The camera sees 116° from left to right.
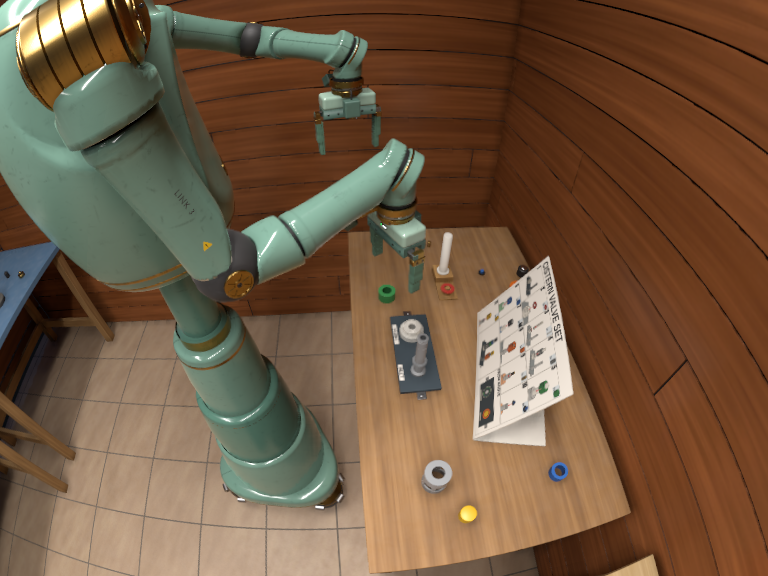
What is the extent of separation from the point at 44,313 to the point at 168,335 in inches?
43.72

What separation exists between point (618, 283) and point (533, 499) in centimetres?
56.5

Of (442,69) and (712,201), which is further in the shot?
(442,69)

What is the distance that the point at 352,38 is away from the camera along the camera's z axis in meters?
0.603

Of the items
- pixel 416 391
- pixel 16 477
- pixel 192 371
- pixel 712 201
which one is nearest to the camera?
pixel 712 201

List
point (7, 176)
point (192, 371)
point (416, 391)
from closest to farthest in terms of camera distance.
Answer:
point (7, 176)
point (192, 371)
point (416, 391)

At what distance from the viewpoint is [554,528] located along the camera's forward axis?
686mm

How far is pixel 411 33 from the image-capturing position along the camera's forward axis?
3.776ft

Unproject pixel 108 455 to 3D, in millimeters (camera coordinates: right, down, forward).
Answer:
(-1399, 851, 1433)

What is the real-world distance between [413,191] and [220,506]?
1.542 m

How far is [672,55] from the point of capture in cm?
50.4

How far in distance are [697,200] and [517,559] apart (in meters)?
1.444

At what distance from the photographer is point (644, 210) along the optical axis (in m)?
0.701

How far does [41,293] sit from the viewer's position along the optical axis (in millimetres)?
1794

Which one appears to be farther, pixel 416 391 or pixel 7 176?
pixel 416 391

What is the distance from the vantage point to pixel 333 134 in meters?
1.418

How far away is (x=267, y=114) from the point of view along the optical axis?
1321 millimetres

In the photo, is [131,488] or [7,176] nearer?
[7,176]

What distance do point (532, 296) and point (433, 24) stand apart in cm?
101.4

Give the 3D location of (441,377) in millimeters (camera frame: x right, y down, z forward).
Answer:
(155, 241, 992)

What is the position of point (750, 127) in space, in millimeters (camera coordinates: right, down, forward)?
(606, -265, 373)

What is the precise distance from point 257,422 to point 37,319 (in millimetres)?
2114

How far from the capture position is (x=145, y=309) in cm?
199.9
